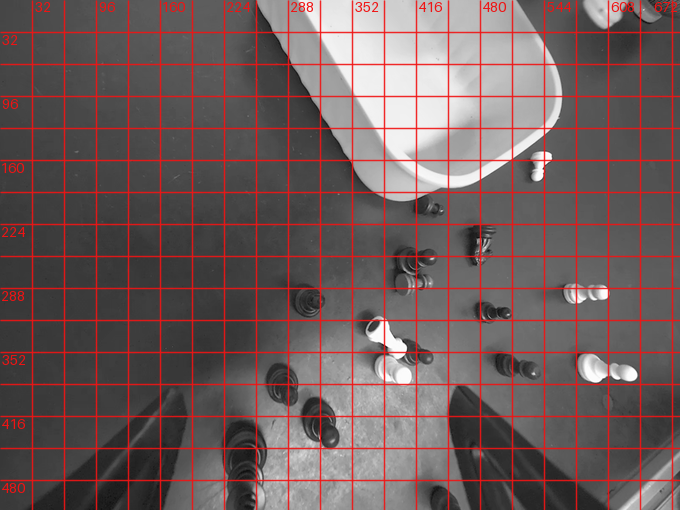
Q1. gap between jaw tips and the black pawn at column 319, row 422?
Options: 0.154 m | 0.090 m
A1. 0.090 m

